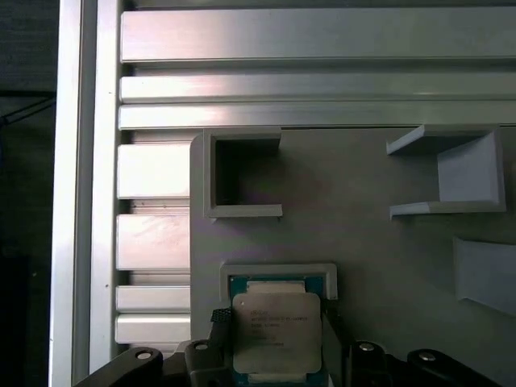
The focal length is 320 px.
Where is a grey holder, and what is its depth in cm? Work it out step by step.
Position in the image: (468, 149)
Edges: (443, 125), (448, 213)
Size in the image = sqrt((448 - 443)^2 + (213 - 125)^2) = 88 px
True size ≈ 3.8 cm
Depth = focal length * true size / size in the image = 320 * 3.8 / 88 = 13.8 cm
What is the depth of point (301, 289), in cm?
15.7
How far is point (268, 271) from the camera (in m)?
0.159
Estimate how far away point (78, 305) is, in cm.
17.9
